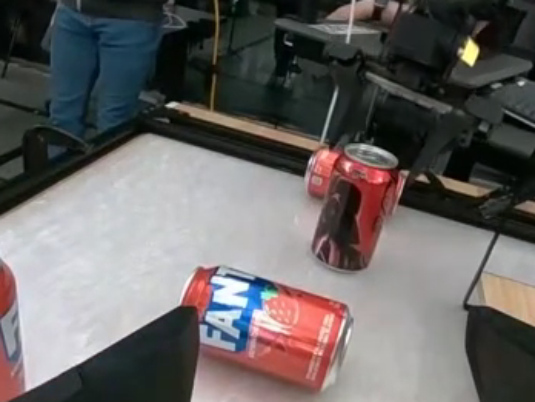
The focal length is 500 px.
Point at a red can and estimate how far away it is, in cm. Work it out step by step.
Pixel: (363, 193)
Endpoints: (339, 270), (376, 146)
Size in pixels = √((376 - 339)² + (270 - 146)²) = 129 px
Actual size ≈ 12.9 cm
Depth = focal length × actual size / size in pixels = 500 × 12.9 / 129 = 50.0 cm
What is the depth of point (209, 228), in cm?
54.3
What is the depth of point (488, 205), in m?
0.682
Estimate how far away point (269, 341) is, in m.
0.347
